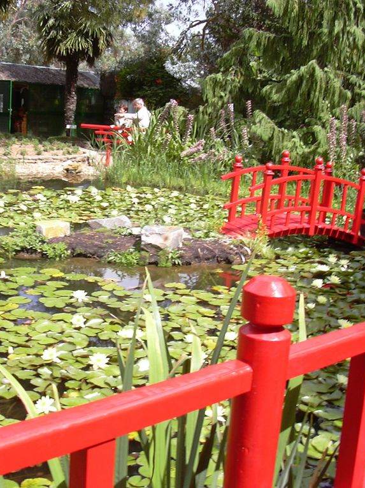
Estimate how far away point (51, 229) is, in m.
5.887
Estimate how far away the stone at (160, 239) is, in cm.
556.2
